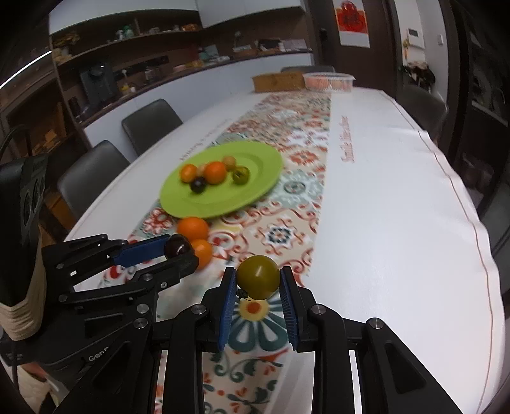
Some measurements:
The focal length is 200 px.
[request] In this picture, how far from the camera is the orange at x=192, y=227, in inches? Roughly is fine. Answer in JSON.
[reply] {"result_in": 9}
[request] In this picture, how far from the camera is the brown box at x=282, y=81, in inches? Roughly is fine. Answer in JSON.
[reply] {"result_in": 31}
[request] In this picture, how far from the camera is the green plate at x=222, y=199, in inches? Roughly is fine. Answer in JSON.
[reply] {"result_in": 11}
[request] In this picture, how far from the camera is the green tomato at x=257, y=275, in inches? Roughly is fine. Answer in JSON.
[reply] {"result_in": 4}
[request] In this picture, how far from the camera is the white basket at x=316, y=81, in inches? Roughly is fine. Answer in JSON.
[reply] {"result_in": 28}
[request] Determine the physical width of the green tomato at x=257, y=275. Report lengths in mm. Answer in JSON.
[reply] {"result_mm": 26}
